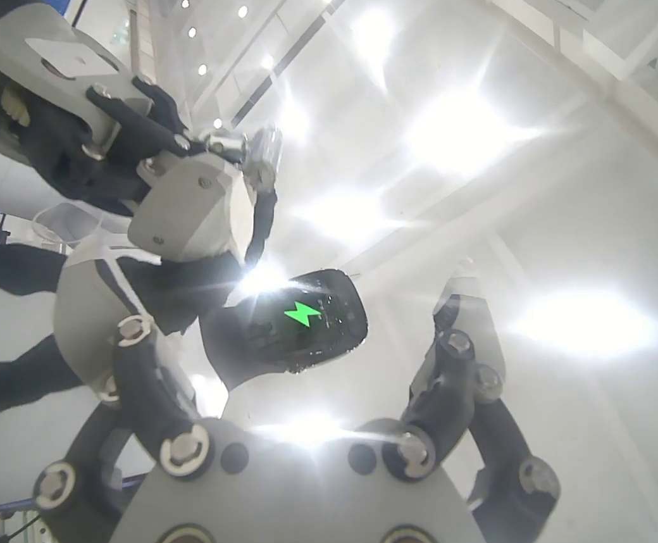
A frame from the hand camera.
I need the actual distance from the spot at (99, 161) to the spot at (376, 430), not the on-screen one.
12 cm
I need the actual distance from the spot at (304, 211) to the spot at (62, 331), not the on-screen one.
533 cm
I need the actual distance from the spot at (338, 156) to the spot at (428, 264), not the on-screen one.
227 cm
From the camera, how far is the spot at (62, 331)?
8 cm
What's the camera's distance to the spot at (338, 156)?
493 cm
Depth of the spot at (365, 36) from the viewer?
451 cm
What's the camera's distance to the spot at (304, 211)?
529 cm
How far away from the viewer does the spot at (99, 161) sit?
10 cm
